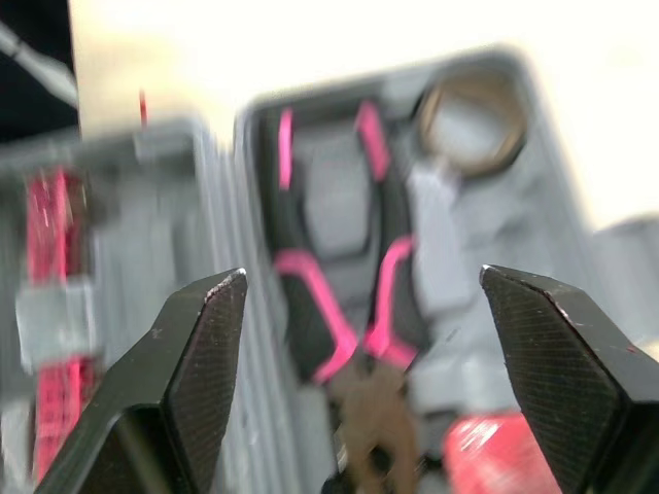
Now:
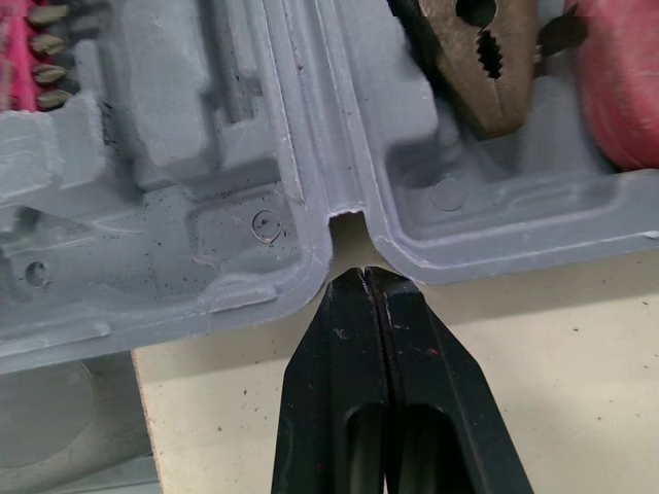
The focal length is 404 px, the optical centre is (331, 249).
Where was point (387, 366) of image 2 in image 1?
on the gripper
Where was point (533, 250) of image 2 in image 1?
out of view
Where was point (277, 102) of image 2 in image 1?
out of view
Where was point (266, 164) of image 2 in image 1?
out of view
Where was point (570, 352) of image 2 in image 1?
out of view
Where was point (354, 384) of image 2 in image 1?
out of view
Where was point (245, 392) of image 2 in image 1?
out of view
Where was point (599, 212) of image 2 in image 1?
out of view
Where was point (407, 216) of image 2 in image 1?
out of view
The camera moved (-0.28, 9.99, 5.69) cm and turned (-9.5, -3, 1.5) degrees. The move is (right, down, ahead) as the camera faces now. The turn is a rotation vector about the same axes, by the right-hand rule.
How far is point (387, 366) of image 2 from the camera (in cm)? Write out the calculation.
Same point in image 1: it moves with the camera, so can't triangulate
Depth by eye ~ 6.4 cm
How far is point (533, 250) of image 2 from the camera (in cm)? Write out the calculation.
Same point in image 1: out of view, so can't triangulate
Depth by eye ~ 8.0 cm
